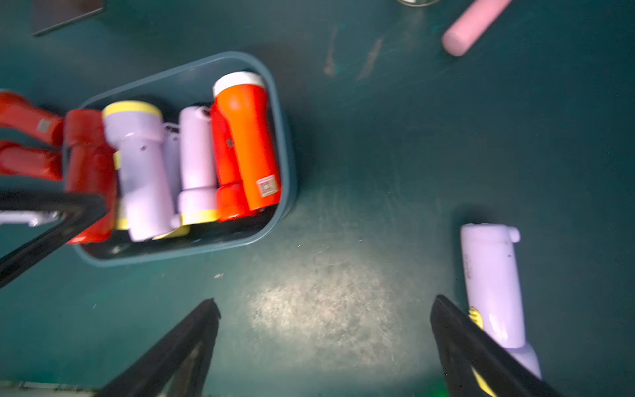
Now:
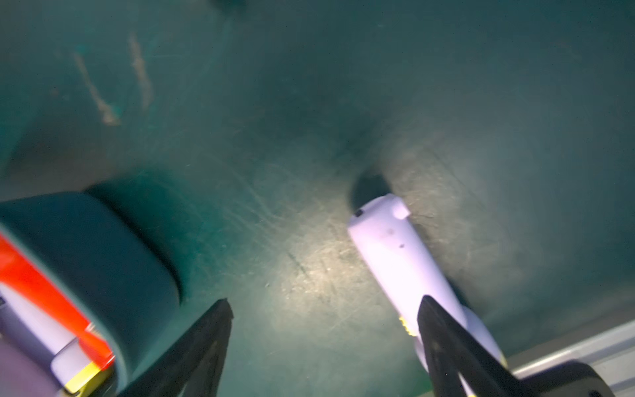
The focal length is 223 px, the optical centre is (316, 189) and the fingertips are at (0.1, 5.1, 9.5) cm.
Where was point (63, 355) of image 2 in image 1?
[194, 192]
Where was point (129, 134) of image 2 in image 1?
[334, 86]
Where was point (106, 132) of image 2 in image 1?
[320, 76]
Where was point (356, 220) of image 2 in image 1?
[475, 225]
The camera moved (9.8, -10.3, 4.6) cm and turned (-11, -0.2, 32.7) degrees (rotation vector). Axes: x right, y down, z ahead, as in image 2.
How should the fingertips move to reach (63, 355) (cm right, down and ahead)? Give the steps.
In image 1: (194, 192)
Lens distortion: small
Without the rotation = (194, 192) rotated by (11, 0.2, -32.7) degrees = (205, 216)
Parallax in x = 205 - 63 = 142 px
Pixels from centre = 205 - 316 = -111 px
Depth = (focal length * move right - pixels from centre * move ahead) / parallax = (223 * 9.8 - (-111) * 4.6) / 142 = (2185.4 - (-510.6)) / 142 = 2696 / 142 = 19.0 cm
Right of the camera ~ -21.6 cm
Down from the camera ~ 13.2 cm
From the fingertips = (right, down, depth) - fingertips = (-21.6, 13.2, 19.0) - (0.1, 5.1, 9.5) = (-21.7, 8.1, 9.5) cm
Is that point where the fingertips would close? no
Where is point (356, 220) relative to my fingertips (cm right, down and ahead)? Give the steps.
In image 1: (475, 225)
Lens distortion: small
Without the rotation = (475, 225) rotated by (11, 0.2, -32.7) degrees = (462, 90)
Parallax in y = 90 - 220 = -130 px
Pixels from centre = 90 - 189 = -99 px
Depth = (focal length * move down - pixels from centre * move ahead) / parallax = (223 * (-10.3) - (-99) * 4.6) / (-130) = (-2296.9 - (-455.4)) / (-130) = -1841.5 / (-130) = 14.2 cm
Right of the camera ~ 2.6 cm
Down from the camera ~ 1.8 cm
From the fingertips = (right, down, depth) - fingertips = (2.6, 1.8, 14.2) - (0.1, 5.1, 9.5) = (2.5, -3.3, 4.7) cm
Is that point where the fingertips would close? no
